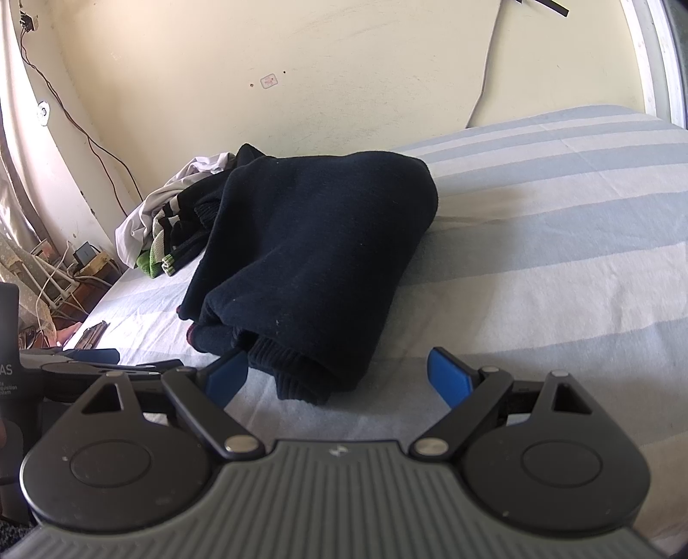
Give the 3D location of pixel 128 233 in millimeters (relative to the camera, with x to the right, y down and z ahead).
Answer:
(-339, -91, 390)

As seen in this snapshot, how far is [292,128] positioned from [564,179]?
404 millimetres

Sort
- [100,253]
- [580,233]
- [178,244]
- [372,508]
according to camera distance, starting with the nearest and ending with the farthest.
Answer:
1. [372,508]
2. [580,233]
3. [178,244]
4. [100,253]

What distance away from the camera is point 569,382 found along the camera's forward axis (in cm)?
7.9

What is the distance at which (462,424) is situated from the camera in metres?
0.069

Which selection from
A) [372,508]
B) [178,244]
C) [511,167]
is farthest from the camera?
[178,244]

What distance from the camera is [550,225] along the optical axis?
18.4 centimetres

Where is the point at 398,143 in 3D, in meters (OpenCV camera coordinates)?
(0.073, -0.230, 0.445)

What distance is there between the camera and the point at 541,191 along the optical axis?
0.712ft

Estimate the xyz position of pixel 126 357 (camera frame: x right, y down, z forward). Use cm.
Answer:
(-25.4, 7.3, 28.7)

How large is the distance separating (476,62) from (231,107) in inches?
15.83

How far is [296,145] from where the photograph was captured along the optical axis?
476 mm

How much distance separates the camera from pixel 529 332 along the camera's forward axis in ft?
0.447

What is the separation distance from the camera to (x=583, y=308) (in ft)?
0.425

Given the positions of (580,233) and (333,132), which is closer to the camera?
(580,233)

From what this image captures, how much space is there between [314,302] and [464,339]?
0.250 ft

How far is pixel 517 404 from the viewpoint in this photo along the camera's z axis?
0.080m

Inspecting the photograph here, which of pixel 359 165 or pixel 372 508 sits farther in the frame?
pixel 359 165

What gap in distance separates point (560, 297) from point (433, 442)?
0.125 m

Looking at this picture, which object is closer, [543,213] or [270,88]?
[543,213]

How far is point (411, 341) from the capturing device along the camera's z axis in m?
0.163

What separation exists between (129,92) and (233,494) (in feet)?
2.348

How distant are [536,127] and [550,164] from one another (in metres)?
0.132
